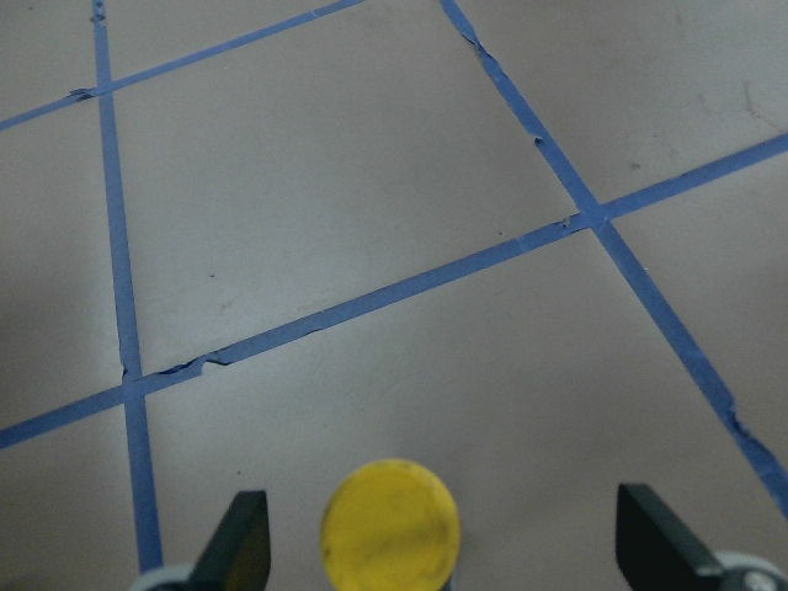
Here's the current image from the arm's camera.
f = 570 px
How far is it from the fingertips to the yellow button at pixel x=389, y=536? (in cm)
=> Looks like 1.6 cm.
